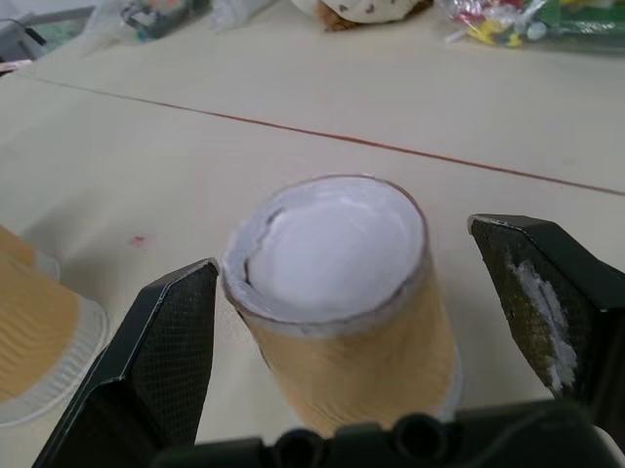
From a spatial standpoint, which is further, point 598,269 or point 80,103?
point 80,103

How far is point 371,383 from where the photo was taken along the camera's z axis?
9.0 cm

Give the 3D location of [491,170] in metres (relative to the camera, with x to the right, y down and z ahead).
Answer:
(0.101, -0.035, 0.211)

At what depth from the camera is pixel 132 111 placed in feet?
1.164

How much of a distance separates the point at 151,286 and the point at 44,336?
0.142 meters

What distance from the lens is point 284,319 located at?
0.271 ft

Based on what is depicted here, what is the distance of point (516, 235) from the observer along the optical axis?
0.077m

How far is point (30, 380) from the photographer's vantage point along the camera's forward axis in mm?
175

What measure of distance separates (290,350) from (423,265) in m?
0.035

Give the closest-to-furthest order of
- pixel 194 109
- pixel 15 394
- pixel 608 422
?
pixel 608 422, pixel 15 394, pixel 194 109

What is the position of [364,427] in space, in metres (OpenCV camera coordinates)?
(0.008, 0.027, 0.052)

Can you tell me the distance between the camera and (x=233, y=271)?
0.316 ft

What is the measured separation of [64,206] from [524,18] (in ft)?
1.149

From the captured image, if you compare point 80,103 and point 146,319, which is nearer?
point 146,319

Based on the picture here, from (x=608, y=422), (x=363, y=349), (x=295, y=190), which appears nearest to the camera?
(x=608, y=422)

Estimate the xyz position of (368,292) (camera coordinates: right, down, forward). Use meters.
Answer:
(0.013, 0.012, 0.082)

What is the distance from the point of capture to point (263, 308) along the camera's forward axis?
8.7 centimetres

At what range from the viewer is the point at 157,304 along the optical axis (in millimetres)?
71

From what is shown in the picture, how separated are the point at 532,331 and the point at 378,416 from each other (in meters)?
0.043

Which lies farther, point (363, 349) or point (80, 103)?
point (80, 103)

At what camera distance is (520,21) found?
269mm

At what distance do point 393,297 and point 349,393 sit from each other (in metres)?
0.027
